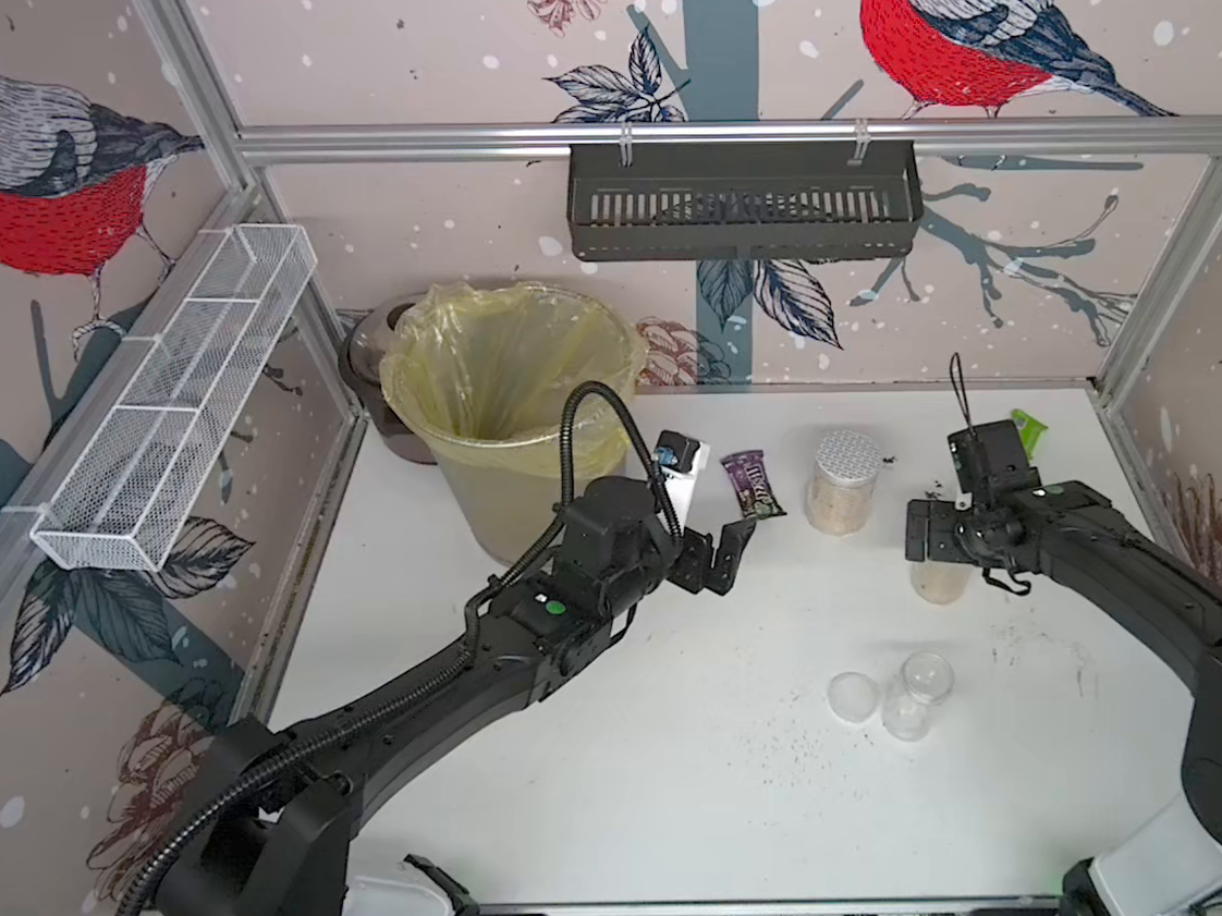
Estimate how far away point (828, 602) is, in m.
1.00
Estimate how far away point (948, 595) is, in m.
1.00
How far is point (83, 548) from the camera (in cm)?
68.1
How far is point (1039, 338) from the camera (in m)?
1.21
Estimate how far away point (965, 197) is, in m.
1.04
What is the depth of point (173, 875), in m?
0.44
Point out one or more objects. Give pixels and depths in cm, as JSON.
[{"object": "black hanging basket", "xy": [661, 207], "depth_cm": 108.4}, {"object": "grey metal bowl", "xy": [361, 354], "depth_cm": 105.3}, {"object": "white wire shelf", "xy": [236, 286], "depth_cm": 92.1}]
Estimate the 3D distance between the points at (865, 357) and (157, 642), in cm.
99.2
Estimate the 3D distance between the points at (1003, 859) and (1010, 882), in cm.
2.1
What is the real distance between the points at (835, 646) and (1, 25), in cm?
100.9
